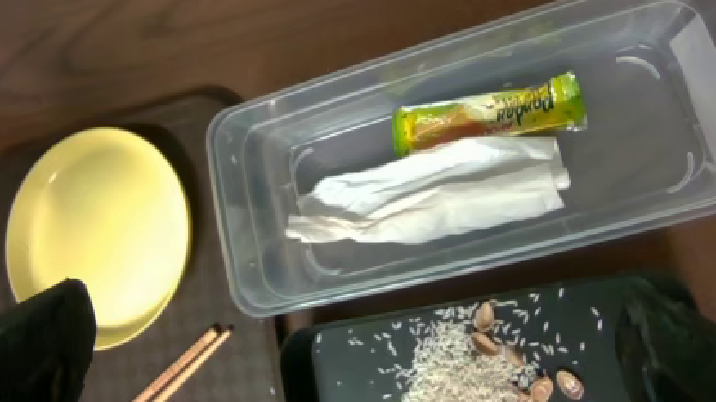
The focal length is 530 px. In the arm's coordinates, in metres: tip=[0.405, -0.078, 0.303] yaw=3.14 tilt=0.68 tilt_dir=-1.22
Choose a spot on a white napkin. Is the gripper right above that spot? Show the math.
White napkin: at (478, 183)
Where the gripper would land: (461, 265)
Offset right in the image ≈ 0.014 m
Offset up in the image ≈ 0.055 m
Image right, in the arm's axes = (cos(yaw), sin(yaw)) = (cos(3.14), sin(3.14)) = (-1.000, 0.002)
Image up, in the arm's axes = (-sin(yaw), cos(yaw)) = (-0.002, -1.000)
Move = offset right * image right + offset up * image up = 0.014 * (-1.000, 0.002) + 0.055 * (-0.002, -1.000) = (-0.014, -0.055) m
Target = tip + move = (0.405, -0.078) + (-0.014, -0.055) = (0.391, -0.133) m
Distance to move = sqrt((-0.014)^2 + (-0.055)^2) = 0.057 m
Lined up (within 0.02 m)? 0.057 >= 0.02, so no
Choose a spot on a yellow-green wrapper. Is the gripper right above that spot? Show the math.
Yellow-green wrapper: at (543, 107)
Where the gripper would land: (461, 265)
Offset right in the image ≈ 0.060 m
Offset up in the image ≈ 0.107 m
Image right, in the arm's axes = (cos(yaw), sin(yaw)) = (cos(3.14), sin(3.14)) = (-1.000, 0.002)
Image up, in the arm's axes = (-sin(yaw), cos(yaw)) = (-0.002, -1.000)
Move = offset right * image right + offset up * image up = 0.060 * (-1.000, 0.002) + 0.107 * (-0.002, -1.000) = (-0.060, -0.107) m
Target = tip + move = (0.405, -0.078) + (-0.060, -0.107) = (0.345, -0.185) m
Distance to move = sqrt((-0.060)^2 + (-0.107)^2) = 0.123 m
Lined up (within 0.02 m)? 0.123 >= 0.02, so no
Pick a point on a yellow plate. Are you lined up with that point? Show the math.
Yellow plate: at (100, 211)
Where the gripper would land: (461, 265)
Offset right in the image ≈ -0.316 m
Offset up in the image ≈ 0.042 m
Image right, in the arm's axes = (cos(yaw), sin(yaw)) = (cos(3.14), sin(3.14)) = (-1.000, 0.002)
Image up, in the arm's axes = (-sin(yaw), cos(yaw)) = (-0.002, -1.000)
Move = offset right * image right + offset up * image up = -0.316 * (-1.000, 0.002) + 0.042 * (-0.002, -1.000) = (0.316, -0.043) m
Target = tip + move = (0.405, -0.078) + (0.316, -0.043) = (0.721, -0.121) m
Distance to move = sqrt(0.316^2 + (-0.043)^2) = 0.319 m
Lined up (within 0.02 m)? 0.319 >= 0.02, so no
